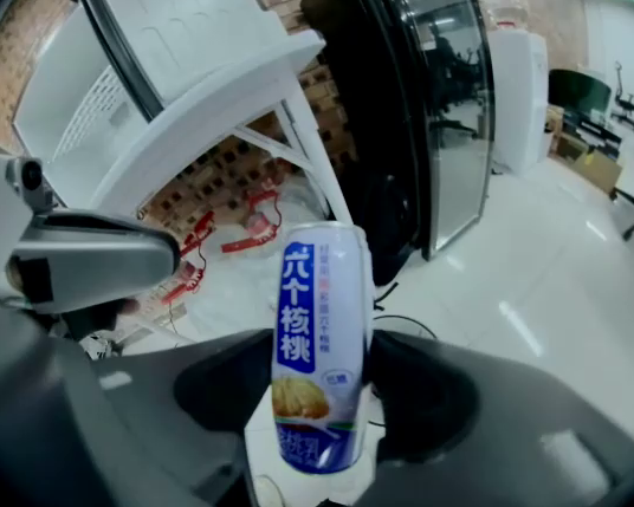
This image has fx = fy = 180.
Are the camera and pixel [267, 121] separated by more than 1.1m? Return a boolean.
false
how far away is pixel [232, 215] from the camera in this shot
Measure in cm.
The depth is 80.9cm.
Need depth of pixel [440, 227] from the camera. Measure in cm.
Roughly 54.9cm from the viewpoint.
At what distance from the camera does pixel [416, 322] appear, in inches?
22.3in from the camera.
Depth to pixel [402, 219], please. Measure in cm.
About 55.1cm from the camera.
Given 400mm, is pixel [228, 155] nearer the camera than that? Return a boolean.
false
